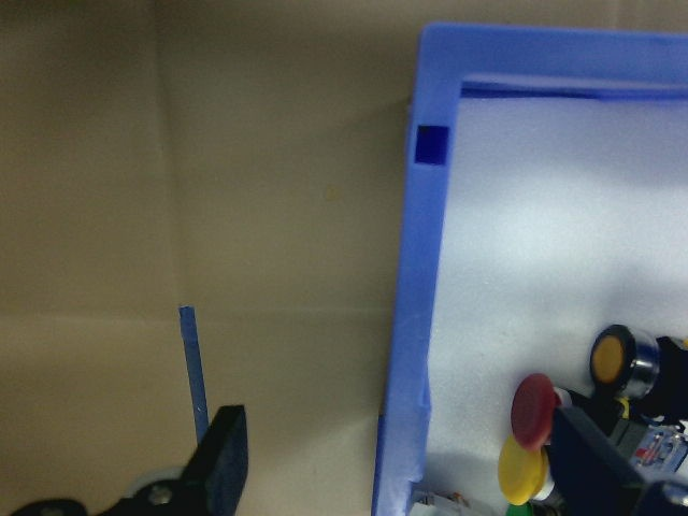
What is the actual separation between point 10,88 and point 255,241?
162mm

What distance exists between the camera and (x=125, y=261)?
11.89 inches

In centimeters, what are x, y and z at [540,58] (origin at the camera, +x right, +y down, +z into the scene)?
(4.7, -5.0, 12.3)

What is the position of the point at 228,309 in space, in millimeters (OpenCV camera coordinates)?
(-73, 31, 303)

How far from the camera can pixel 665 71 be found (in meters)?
0.12

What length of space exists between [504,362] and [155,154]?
0.23 metres

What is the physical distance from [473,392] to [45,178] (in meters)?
0.28

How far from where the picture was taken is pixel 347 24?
9.85 inches

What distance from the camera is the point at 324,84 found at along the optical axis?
26.0 cm

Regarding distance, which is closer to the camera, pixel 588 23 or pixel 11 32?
pixel 588 23

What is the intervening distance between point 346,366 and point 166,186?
0.15 metres

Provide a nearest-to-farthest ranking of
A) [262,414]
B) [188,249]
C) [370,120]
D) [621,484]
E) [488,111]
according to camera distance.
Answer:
[621,484] < [488,111] < [370,120] < [188,249] < [262,414]

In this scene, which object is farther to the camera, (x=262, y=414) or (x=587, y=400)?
(x=262, y=414)

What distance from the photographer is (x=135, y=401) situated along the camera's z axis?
0.33 metres

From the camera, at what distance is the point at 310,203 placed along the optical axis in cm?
27.9

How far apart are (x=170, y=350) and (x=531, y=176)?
0.24 m

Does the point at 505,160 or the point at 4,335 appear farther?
the point at 4,335

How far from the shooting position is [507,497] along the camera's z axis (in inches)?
10.41

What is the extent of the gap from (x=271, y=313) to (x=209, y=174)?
0.09m

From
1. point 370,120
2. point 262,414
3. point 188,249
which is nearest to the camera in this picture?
point 370,120

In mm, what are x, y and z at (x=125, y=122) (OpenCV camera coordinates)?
(-124, -76, 277)

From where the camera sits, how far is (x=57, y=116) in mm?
280

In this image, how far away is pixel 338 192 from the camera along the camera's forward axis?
0.28 metres
